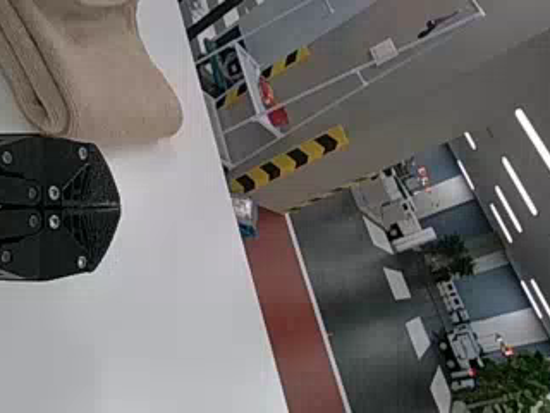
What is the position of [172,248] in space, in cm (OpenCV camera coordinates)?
(-10.5, 4.3, 37.7)

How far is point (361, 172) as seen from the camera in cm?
268.6

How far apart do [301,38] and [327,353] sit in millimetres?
2288

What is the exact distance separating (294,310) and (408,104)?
157.6 centimetres

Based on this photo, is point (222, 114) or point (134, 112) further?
point (222, 114)

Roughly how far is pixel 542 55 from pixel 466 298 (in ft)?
40.05

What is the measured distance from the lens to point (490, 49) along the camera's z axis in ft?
6.13

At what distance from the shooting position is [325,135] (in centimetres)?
218.0

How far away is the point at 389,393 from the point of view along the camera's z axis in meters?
3.89

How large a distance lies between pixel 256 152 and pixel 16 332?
2131 mm

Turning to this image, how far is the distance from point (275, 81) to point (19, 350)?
2.37 m

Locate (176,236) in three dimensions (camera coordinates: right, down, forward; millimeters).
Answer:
(-105, 32, 389)

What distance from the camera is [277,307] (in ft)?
8.23

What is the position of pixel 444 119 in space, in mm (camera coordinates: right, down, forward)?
(1002, -518, 2300)

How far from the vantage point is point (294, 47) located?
2.39 meters

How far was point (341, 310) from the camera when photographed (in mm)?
3634

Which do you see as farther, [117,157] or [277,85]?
[277,85]

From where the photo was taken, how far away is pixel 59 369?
0.23 m

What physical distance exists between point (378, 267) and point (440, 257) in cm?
758.4

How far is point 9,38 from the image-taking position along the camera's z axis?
28.2 cm

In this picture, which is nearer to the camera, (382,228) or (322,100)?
(322,100)

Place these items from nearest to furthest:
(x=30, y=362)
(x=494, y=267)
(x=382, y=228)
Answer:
(x=30, y=362)
(x=382, y=228)
(x=494, y=267)

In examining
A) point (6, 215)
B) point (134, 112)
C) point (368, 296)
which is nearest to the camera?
point (6, 215)
